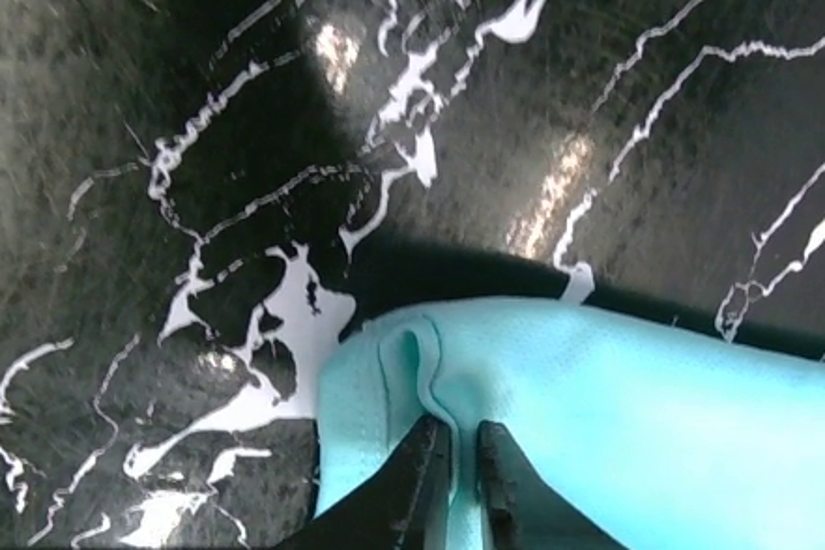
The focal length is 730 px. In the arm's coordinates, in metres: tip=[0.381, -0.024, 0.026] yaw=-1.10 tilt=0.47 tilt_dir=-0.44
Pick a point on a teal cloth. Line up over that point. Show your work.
Teal cloth: pixel (708, 449)
Going straight down, the gripper lands at: (459, 431)
Error right in the image ≈ 0.078 m
Error up in the image ≈ -0.037 m
Image right, in the arm's axes = (cos(yaw), sin(yaw)) = (cos(-1.10), sin(-1.10)) = (0.454, -0.891)
Image up, in the arm's axes = (-sin(yaw), cos(yaw)) = (0.891, 0.454)
Move = error right × image right + error up × image up = 0.078 × (0.454, -0.891) + (-0.037) × (0.891, 0.454) = (0.002, -0.086) m
New position = tip + move = (0.381, -0.024) + (0.002, -0.086) = (0.383, -0.110) m
Distance to move = √(0.002² + (-0.086)²) = 0.086 m
Lined up already (within 0.02 m)? 0.086 ≥ 0.02, so no
